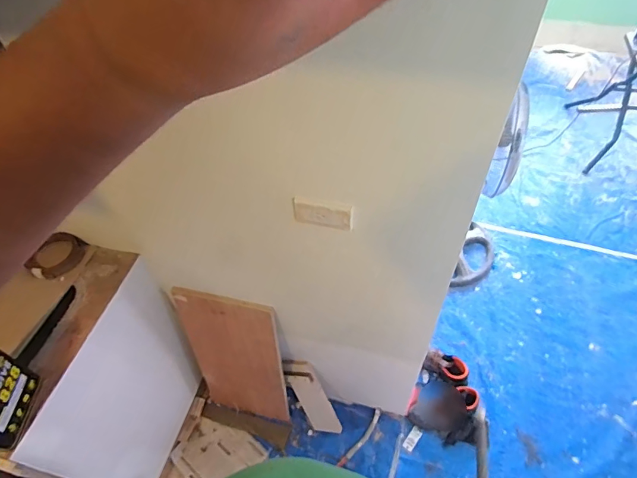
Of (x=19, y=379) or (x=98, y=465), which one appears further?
(x=98, y=465)

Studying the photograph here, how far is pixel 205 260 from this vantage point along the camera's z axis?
4.688ft

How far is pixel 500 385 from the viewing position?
5.647ft

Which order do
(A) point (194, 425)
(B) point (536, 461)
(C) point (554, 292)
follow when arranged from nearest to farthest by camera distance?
1. (B) point (536, 461)
2. (A) point (194, 425)
3. (C) point (554, 292)

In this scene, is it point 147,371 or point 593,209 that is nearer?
point 147,371

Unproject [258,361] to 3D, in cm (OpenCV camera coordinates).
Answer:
(-21.4, 43.5, 147.6)

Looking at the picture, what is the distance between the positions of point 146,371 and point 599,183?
2.582 metres

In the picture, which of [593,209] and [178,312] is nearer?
[178,312]

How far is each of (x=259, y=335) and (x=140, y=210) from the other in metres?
0.556

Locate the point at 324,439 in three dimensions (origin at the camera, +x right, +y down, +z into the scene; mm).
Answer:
(25, 791, 1647)

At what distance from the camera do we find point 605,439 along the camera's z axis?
1558 mm

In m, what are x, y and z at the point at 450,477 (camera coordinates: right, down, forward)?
(0.491, 0.891, 1.554)

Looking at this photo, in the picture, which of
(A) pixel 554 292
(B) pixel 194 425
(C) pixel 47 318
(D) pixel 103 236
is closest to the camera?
(C) pixel 47 318

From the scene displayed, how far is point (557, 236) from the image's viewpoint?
2167 mm

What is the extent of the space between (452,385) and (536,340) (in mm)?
471

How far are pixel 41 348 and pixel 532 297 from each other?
6.426 ft

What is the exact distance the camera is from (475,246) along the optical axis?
2.157 metres

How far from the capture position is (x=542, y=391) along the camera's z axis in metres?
1.700

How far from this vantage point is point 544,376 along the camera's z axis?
1.741m

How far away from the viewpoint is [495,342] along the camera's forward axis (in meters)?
1.840

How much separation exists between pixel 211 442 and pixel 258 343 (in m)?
0.585

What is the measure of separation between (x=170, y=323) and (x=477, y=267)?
4.790 feet

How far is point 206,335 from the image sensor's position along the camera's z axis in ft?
4.746
